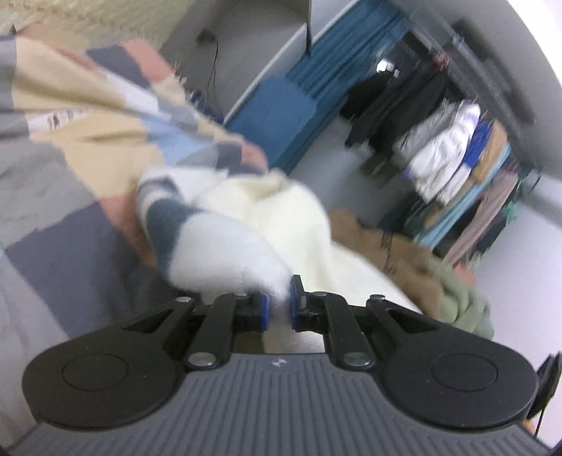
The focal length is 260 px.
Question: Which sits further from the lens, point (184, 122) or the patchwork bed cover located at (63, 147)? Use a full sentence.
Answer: Comparing the patchwork bed cover located at (63, 147) with point (184, 122), the object at greater depth is point (184, 122).

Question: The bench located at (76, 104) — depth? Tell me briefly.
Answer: I can't spot any bench.

